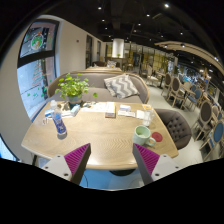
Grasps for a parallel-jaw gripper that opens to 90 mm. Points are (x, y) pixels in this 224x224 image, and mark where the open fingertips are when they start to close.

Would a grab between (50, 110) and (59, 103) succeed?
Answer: Yes

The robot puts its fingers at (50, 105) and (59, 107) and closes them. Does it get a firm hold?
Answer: Yes

